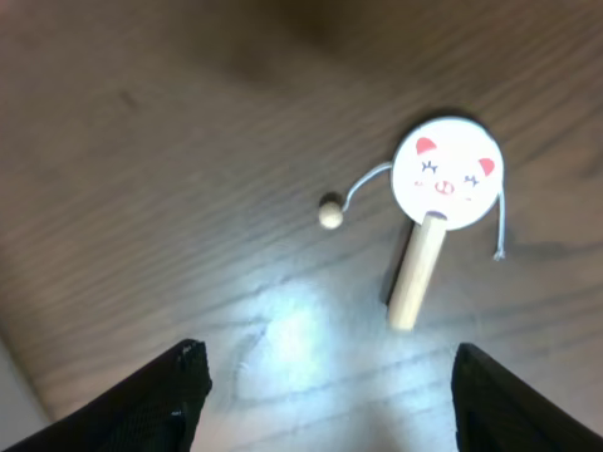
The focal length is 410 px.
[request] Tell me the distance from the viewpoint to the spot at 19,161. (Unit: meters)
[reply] 0.198 m.
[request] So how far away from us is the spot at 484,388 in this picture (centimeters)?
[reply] 7.6 cm.
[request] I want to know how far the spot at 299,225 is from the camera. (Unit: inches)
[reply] 7.9 in.
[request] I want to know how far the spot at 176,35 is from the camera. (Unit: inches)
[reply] 7.1 in.
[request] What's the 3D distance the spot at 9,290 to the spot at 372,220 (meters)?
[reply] 0.189 m.
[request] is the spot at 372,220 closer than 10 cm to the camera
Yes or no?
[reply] No.
